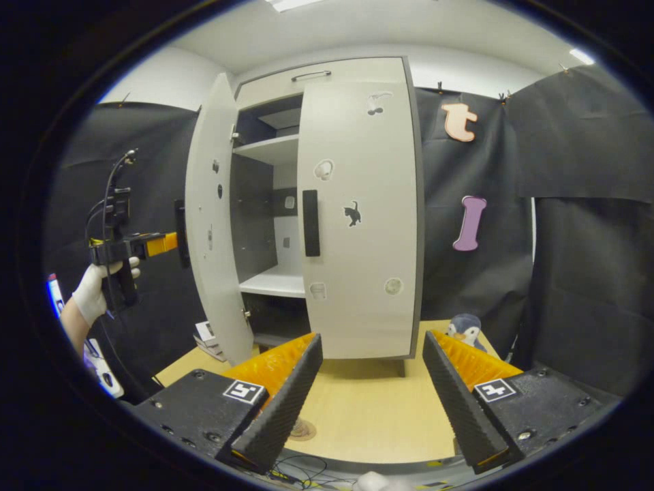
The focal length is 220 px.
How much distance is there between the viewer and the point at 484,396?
0.159 feet

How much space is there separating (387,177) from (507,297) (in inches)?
41.22

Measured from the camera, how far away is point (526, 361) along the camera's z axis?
1.949 ft

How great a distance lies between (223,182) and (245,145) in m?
0.141

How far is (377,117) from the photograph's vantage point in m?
0.383

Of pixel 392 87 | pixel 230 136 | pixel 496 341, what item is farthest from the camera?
pixel 496 341

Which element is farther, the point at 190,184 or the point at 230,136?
the point at 230,136

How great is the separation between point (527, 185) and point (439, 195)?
462mm

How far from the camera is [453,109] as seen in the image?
76.0 cm

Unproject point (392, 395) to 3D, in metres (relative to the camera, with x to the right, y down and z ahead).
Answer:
(0.162, 0.490, 0.470)

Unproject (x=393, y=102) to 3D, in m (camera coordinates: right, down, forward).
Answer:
(0.128, -0.367, 0.376)

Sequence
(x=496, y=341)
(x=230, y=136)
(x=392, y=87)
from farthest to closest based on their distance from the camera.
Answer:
(x=496, y=341) → (x=230, y=136) → (x=392, y=87)

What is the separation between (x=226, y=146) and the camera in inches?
19.22

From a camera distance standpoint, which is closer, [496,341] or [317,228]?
[317,228]

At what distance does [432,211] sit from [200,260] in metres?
0.918

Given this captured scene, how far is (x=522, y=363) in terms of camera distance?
622 millimetres

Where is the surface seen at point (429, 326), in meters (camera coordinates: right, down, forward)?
(0.458, 0.430, 0.861)

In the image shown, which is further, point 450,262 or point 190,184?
point 450,262

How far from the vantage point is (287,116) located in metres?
0.619

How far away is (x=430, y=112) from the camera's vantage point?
808 mm

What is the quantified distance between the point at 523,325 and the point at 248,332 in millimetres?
1284

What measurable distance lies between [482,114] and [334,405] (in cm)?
151.3

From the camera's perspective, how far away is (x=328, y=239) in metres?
0.433
